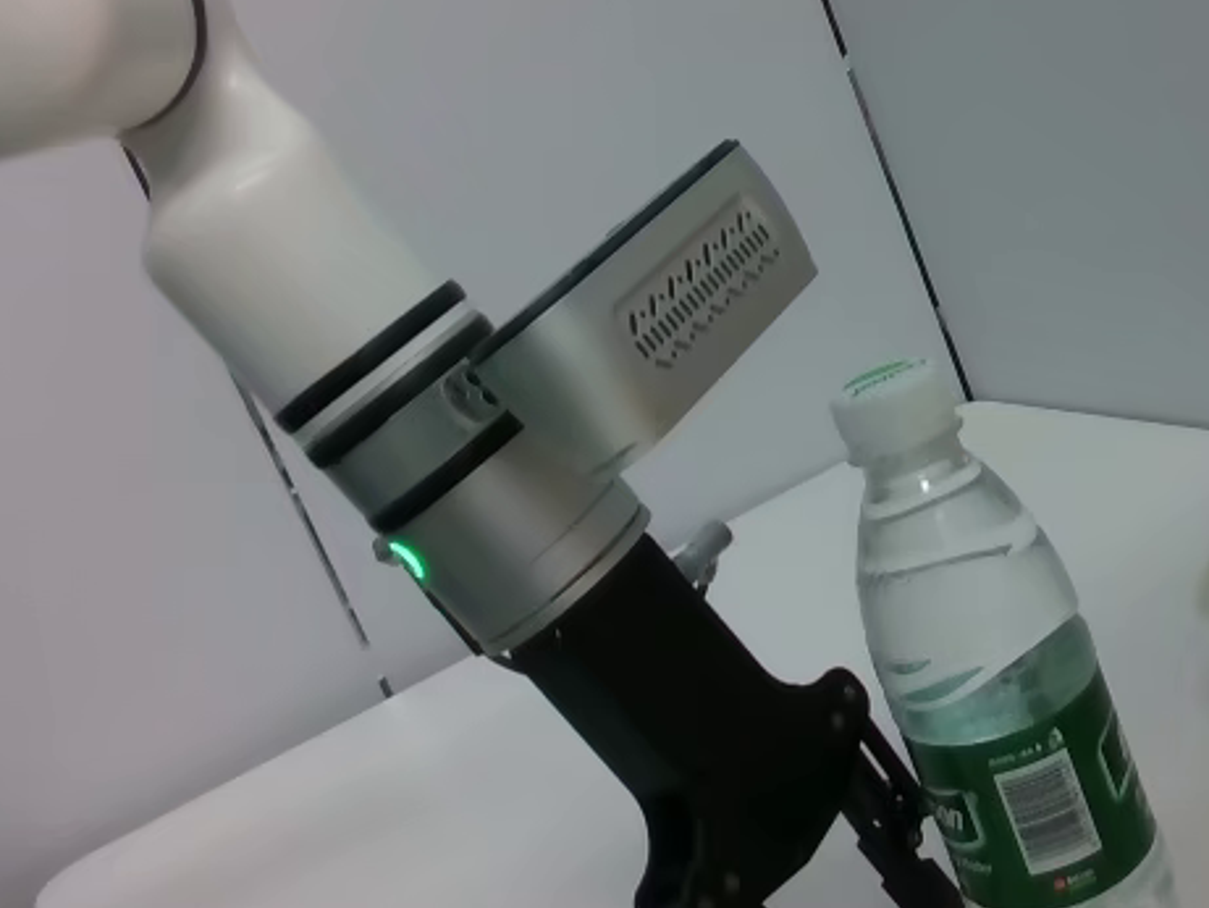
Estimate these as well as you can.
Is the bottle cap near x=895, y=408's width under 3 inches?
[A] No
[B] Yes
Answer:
[B]
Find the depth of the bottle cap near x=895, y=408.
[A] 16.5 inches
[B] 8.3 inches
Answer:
[A]
